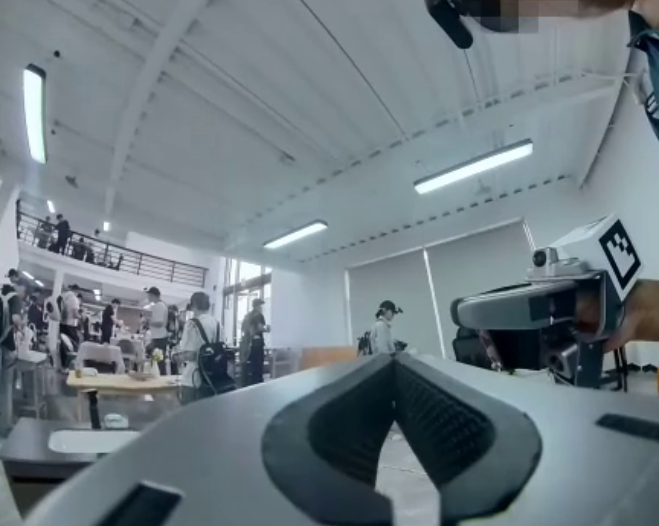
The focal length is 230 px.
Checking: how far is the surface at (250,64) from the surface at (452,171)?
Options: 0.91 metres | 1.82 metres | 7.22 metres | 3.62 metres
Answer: 1.82 metres
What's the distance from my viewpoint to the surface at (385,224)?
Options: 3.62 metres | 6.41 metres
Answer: 3.62 metres
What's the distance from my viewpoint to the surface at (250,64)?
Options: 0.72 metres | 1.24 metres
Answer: 1.24 metres
